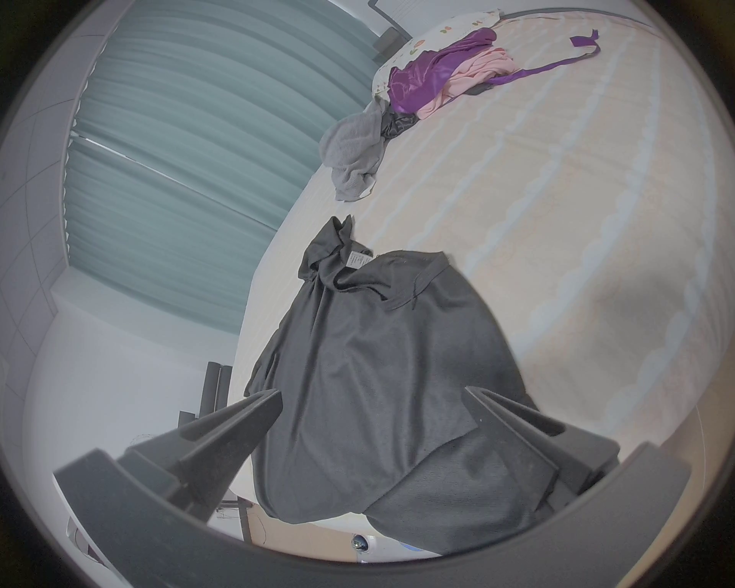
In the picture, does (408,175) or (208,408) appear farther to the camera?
(208,408)

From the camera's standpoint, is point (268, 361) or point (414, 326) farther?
point (268, 361)

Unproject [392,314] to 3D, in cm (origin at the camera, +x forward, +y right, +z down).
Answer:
(20.8, 2.7, 2.2)

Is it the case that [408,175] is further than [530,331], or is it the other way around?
[408,175]

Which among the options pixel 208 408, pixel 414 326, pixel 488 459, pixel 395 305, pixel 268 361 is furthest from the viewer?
pixel 208 408

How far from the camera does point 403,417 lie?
152mm

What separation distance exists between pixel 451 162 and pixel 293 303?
1.300 ft

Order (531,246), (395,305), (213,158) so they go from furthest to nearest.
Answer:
(213,158) > (395,305) > (531,246)

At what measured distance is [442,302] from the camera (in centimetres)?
16.9

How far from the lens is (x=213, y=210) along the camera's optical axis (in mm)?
1278

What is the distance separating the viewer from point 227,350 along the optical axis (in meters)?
2.13

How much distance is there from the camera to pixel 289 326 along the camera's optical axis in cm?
40.5

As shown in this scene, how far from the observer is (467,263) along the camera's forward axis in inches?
6.46

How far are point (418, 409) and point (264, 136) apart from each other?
66.13 inches

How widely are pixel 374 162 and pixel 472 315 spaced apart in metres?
0.40

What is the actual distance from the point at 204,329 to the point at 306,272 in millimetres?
2587

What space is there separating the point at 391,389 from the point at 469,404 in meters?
0.10

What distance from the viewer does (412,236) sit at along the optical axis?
0.23m

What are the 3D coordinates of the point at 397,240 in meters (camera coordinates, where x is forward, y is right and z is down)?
(0.249, 0.038, -0.069)

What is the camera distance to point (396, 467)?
133 millimetres

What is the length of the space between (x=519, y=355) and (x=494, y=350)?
0.02m

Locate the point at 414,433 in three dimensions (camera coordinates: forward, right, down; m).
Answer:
(0.138, 0.038, 0.112)

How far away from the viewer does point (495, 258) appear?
14.4 centimetres
